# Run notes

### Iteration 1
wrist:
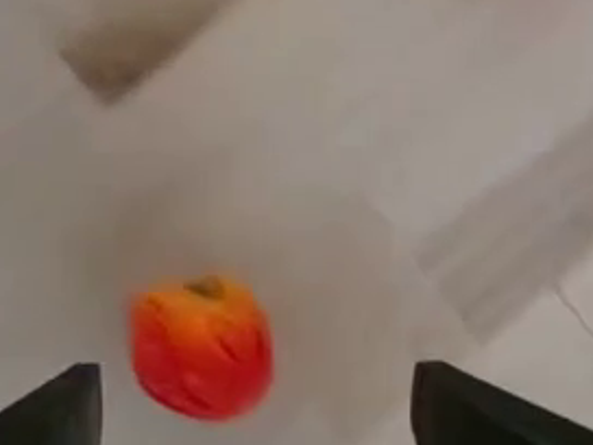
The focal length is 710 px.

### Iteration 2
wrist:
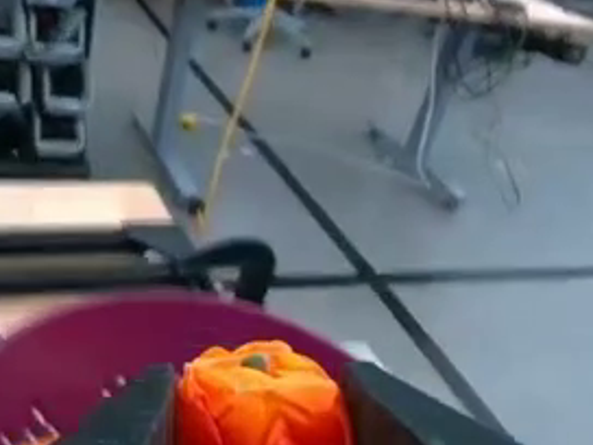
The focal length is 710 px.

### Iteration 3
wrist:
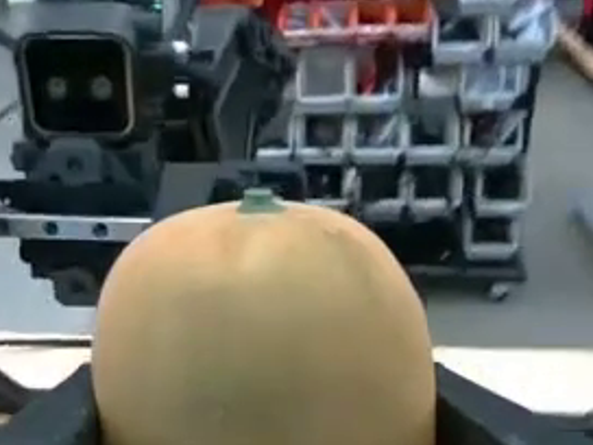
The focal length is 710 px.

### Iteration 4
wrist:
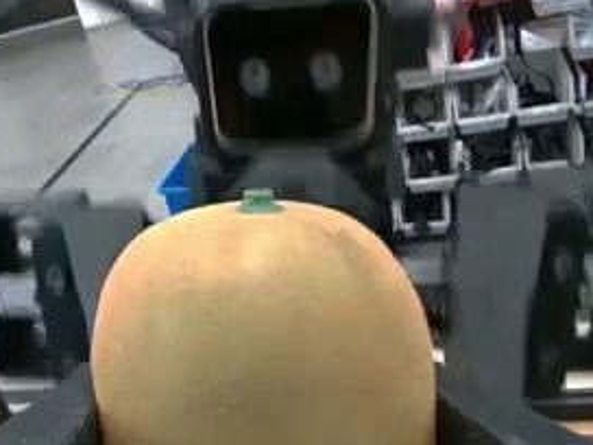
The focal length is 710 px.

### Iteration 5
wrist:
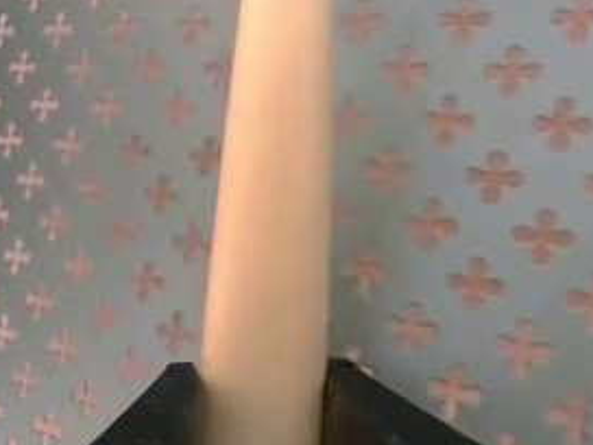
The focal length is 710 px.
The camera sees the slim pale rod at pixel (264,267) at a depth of 0.100 metres.
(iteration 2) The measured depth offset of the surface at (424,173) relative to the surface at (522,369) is 0.835 metres.
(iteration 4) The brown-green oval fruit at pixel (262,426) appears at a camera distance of 0.080 metres.
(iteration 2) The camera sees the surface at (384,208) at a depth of 2.789 metres.
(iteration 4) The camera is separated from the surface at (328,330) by 0.083 metres.
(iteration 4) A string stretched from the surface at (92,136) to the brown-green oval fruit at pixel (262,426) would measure 4.311 metres.
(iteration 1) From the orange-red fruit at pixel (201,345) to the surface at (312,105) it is 0.060 metres.
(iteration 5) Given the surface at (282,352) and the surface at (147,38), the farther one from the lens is the surface at (147,38).
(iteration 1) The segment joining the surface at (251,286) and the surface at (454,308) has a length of 0.047 metres.
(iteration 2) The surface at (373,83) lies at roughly 4.057 metres from the camera.
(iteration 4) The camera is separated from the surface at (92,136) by 4.173 metres.
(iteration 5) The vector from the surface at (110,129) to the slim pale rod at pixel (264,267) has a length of 0.053 metres.
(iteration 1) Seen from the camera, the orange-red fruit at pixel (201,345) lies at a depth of 0.130 metres.
